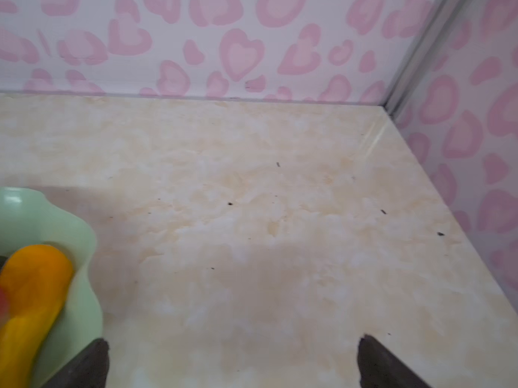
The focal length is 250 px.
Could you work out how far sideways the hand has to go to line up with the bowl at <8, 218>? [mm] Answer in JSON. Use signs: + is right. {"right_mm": -196}
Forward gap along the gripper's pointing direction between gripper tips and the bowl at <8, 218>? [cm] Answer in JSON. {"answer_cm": 13.7}
